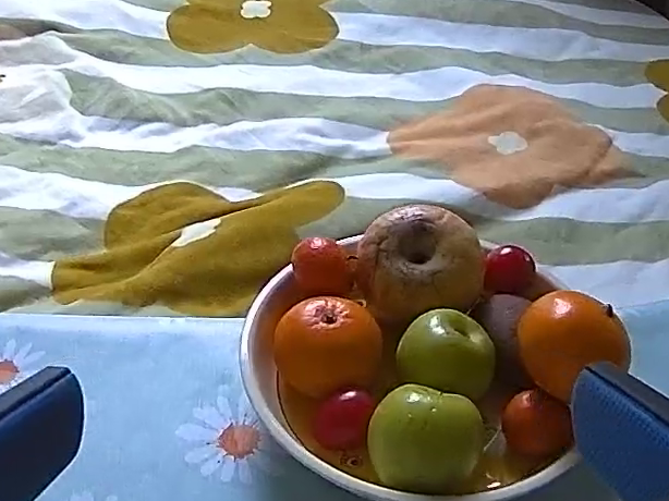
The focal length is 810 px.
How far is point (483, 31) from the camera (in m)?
1.233
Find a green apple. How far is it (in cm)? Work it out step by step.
Position in the image: (427, 436)
Opposite edges: (368, 425), (480, 455)
Span in pixels = √((480 - 368)² + (455 - 425)²) = 116 px
Actual span ≈ 5.4 cm
Distance from the camera = focal length · actual span / span in pixels = 810 · 5.4 / 116 = 37.7 cm
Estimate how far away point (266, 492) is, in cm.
37.9
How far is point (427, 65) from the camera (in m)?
1.132
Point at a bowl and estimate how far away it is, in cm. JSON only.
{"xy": [282, 293], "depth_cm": 45.4}
